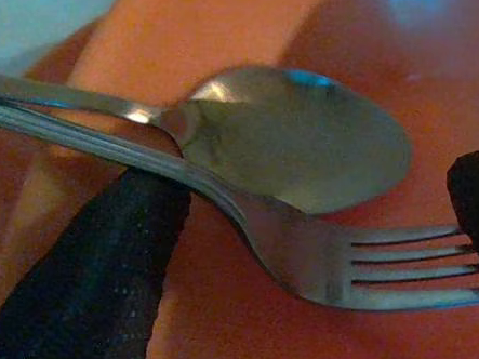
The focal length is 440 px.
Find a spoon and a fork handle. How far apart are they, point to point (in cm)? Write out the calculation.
Spoon: pixel (288, 135), depth ≈ 11.9 cm
Fork handle: pixel (67, 338), depth ≈ 5.7 cm
Gap in the image plane ≈ 4.0 cm
Depth gap = 11.9 − 5.7 = 6.2 cm
Straight-line distance = √(gap in the image plane² + depth gap²) = √(4.0² + 6.2²) = 7.4 cm
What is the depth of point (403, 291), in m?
0.09
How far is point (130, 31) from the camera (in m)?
0.09
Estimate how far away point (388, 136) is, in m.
0.13
